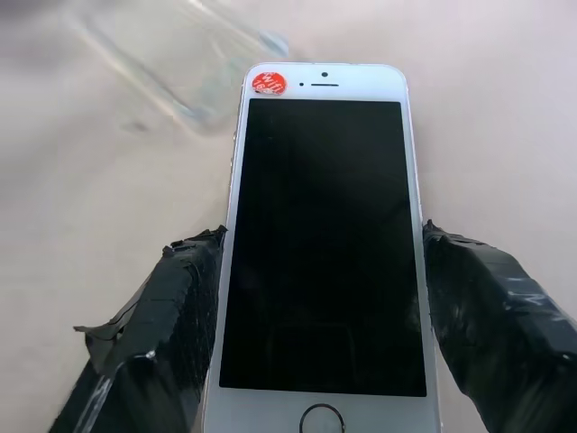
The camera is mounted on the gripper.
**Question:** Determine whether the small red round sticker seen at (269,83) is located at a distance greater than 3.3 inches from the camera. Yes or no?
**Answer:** Yes

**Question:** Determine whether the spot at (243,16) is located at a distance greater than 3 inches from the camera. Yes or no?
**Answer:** Yes

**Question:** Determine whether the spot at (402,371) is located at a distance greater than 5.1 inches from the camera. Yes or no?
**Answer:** No

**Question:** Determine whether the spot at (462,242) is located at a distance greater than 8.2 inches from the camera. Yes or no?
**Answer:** No

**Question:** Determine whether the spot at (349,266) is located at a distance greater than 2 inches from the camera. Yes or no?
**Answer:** Yes

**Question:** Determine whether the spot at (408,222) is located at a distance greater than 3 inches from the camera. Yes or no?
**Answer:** Yes

